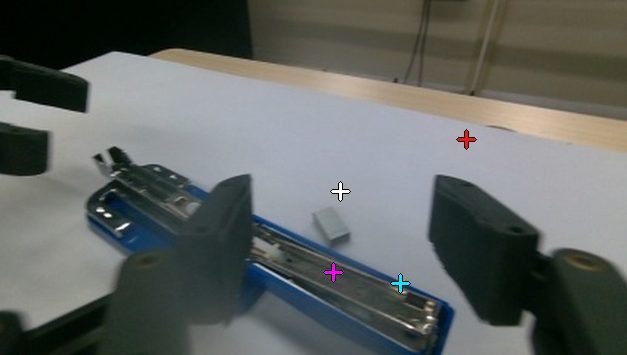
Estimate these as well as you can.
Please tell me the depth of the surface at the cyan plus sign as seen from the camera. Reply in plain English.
Roughly 0.121m from the viewpoint.
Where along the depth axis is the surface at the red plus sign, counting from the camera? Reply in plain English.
I'd say 0.255m.
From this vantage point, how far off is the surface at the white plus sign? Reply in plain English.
Maybe 0.216m.
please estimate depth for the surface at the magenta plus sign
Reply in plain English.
0.126m.
